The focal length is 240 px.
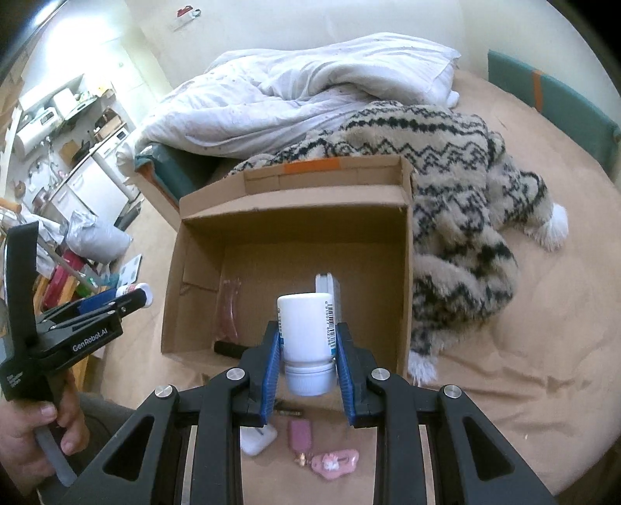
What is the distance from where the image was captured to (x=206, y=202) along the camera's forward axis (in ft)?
1.10

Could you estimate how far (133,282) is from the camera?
1268mm

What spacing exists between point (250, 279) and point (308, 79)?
1.933ft

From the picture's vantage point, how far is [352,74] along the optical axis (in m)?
0.47

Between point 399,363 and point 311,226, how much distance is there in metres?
0.18

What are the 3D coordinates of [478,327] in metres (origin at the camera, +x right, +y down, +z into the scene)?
(0.222, 0.075, 0.249)

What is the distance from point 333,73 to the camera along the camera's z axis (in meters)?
0.48

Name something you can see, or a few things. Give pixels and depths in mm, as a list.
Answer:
- patterned fleece blanket (458, 202): 268 mm
- white duvet (310, 89): 545 mm
- white earbud case (256, 441): 233 mm
- small battery (289, 407): 268 mm
- plain white bottle (306, 338): 103 mm
- pink keychain (300, 437): 235 mm

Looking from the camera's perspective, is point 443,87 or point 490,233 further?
point 443,87

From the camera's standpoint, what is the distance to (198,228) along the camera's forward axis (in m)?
0.31

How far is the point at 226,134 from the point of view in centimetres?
48.8

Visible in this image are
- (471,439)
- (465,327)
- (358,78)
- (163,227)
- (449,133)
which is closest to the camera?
(471,439)

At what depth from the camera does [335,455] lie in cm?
21.0

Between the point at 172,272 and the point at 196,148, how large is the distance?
15.25 inches

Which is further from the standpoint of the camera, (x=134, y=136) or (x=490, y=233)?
(x=134, y=136)

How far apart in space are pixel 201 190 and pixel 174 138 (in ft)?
0.93

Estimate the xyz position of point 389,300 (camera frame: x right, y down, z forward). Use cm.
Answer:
(9.9, 3.8, 28.1)

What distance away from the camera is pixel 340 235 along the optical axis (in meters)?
0.29
